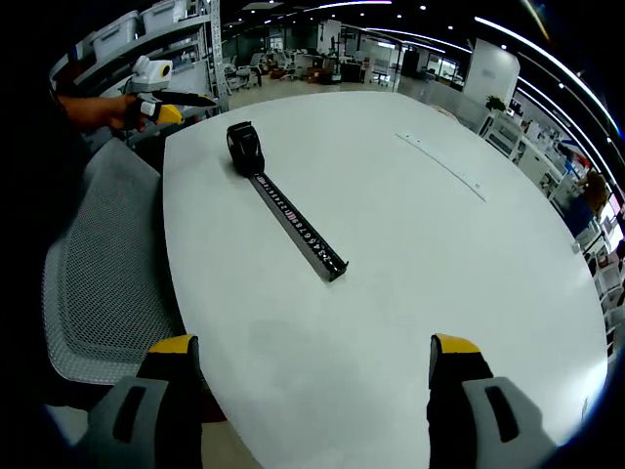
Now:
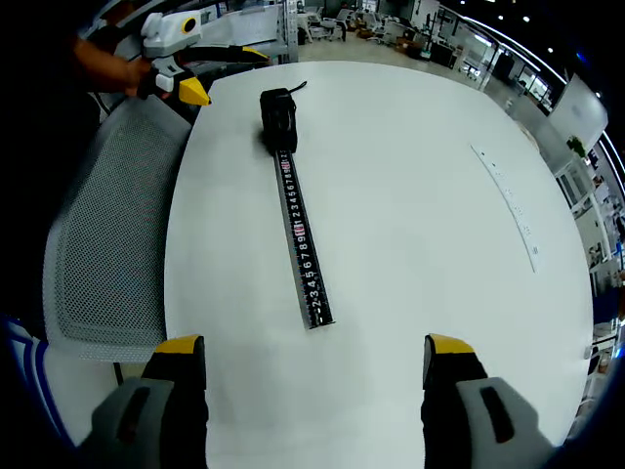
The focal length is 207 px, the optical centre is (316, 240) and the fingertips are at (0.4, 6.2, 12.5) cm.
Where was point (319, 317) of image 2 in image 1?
[333, 267]
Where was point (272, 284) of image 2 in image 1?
[284, 261]
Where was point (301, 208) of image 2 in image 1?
[286, 202]
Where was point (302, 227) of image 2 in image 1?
[292, 213]
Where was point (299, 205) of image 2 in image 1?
[283, 200]
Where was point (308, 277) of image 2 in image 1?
[312, 243]
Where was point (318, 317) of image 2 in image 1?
[333, 267]
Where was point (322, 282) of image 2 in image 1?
[325, 242]
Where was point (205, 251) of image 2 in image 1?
[212, 256]
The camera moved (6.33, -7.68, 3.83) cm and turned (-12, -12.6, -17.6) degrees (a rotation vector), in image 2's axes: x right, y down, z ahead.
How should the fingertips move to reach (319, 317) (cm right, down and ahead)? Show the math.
In image 1: (333, 267)
Lens distortion: small
Without the rotation = (333, 267) rotated by (12, 12.6, 17.6) degrees = (377, 235)
Disparity in y = 235 - 317 = -82 px
Pixels from centre = 235 - 240 = -5 px
Depth = (focal length × move down - pixels from centre × move ahead) / disparity = (207 × (-7.68) - (-5) × 3.83) / (-82) = (-1589.76 - (-19.15)) / (-82) = -1570.61 / (-82) = 19.2 cm
Right of the camera ≈ 0.3 cm
Down from the camera ≈ 7.4 cm
Offset = (right, down, depth) - fingertips = (0.3, 7.4, 19.2) - (0.4, 6.2, 12.5) = (-0.1, 1.2, 6.7) cm
Would the fingertips close on that exact spot? no
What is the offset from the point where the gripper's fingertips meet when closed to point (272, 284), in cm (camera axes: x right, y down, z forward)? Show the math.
In image 1: (284, 261)
Lens distortion: small
Without the rotation = (284, 261) rotated by (12, 12.6, 17.6) degrees = (331, 214)
Disparity in y = 214 - 284 = -70 px
Pixels from centre = 214 - 240 = -26 px
Depth = (focal length × move down - pixels from centre × move ahead) / disparity = (207 × (-7.68) - (-26) × 3.83) / (-70) = (-1589.76 - (-99.58)) / (-70) = -1490.18 / (-70) = 21.3 cm
Right of the camera ≈ -4.6 cm
Down from the camera ≈ 4.7 cm
Offset = (right, down, depth) - fingertips = (-4.6, 4.7, 21.3) - (0.4, 6.2, 12.5) = (-5.0, -1.5, 8.8) cm
Would the fingertips close on that exact spot? no
